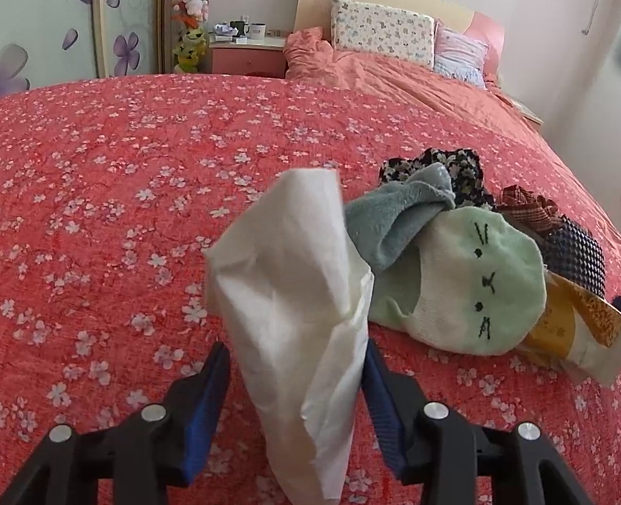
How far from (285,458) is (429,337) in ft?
0.292

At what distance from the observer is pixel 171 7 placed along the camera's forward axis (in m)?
1.480

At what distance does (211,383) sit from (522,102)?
3142mm

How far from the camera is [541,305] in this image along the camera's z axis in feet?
0.417

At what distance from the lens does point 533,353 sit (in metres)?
0.160

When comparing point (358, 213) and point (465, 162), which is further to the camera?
point (465, 162)

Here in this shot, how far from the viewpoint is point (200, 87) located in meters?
0.334

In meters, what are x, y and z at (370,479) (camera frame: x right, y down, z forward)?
(0.026, 0.091, 0.107)

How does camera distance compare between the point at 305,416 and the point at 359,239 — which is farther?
the point at 359,239

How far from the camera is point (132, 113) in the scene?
271 millimetres

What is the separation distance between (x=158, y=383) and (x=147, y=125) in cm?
23.7

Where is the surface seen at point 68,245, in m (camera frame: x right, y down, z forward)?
(-0.141, -0.006, 0.153)

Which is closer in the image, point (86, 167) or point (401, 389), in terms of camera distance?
point (401, 389)

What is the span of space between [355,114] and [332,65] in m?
1.170

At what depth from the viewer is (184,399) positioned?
77mm

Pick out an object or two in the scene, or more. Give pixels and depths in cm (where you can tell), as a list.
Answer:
- yellow wrapper (574, 329)
- bed (58, 223): 16.2 cm
- white tissue (298, 308): 9.6 cm
- green sock (468, 287): 14.6 cm

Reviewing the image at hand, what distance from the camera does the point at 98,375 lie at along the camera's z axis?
0.113 meters

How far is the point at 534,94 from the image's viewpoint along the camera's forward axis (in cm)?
213.0
